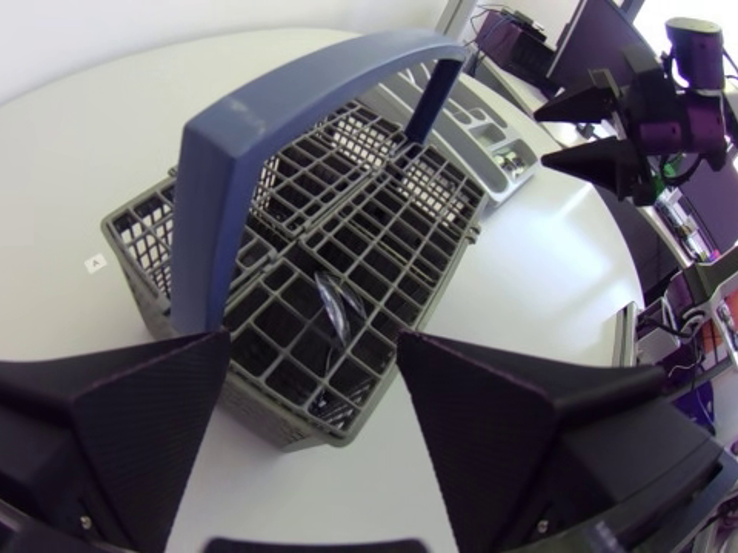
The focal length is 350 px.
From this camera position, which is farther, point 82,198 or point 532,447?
point 82,198

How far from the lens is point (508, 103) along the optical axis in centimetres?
85.8

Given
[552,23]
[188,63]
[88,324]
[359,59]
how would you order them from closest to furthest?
[359,59] → [88,324] → [188,63] → [552,23]

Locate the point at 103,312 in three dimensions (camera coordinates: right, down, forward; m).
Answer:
(-0.197, 0.032, 0.206)

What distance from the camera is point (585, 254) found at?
0.538m

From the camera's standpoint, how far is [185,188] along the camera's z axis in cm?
7.1

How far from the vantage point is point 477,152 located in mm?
491

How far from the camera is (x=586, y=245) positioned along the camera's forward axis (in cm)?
56.0

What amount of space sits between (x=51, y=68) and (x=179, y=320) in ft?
1.802

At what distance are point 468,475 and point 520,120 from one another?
0.947 m

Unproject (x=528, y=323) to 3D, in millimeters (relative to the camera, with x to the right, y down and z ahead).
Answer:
(188, 57, 378)

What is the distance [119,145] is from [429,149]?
324 millimetres

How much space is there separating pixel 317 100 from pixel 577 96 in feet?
1.019

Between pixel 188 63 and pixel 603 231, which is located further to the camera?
pixel 603 231

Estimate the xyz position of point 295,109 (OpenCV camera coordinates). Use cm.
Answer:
(-1.5, -3.6, 6.8)

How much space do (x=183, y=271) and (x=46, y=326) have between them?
0.210m

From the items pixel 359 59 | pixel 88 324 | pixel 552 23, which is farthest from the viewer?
pixel 552 23

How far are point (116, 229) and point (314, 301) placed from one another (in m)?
0.099

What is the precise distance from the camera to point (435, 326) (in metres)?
0.323

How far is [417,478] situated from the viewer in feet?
0.782

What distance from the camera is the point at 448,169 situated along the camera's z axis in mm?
254

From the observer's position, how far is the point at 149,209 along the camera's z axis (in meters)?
0.144

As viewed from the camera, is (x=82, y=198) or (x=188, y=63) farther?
(x=188, y=63)
